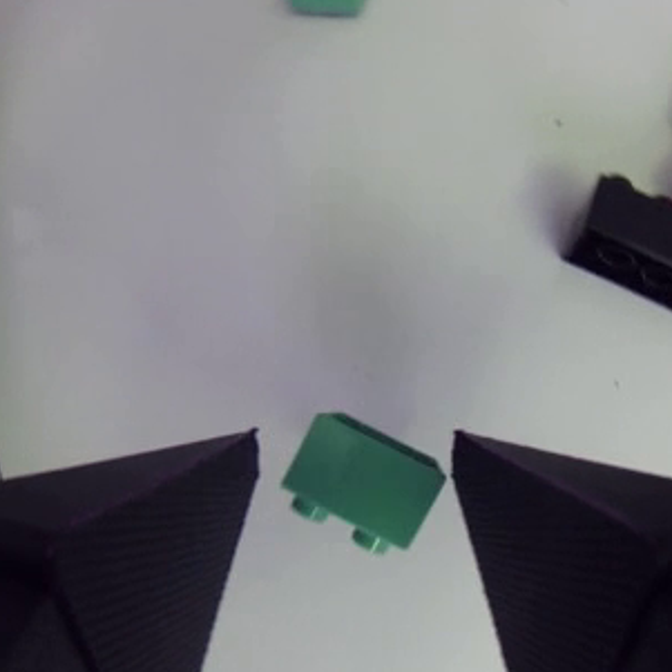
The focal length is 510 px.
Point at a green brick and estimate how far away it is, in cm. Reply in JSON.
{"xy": [365, 481], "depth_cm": 12.4}
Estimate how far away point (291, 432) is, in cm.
16.1
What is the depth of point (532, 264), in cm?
16.3
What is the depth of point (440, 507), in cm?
14.9
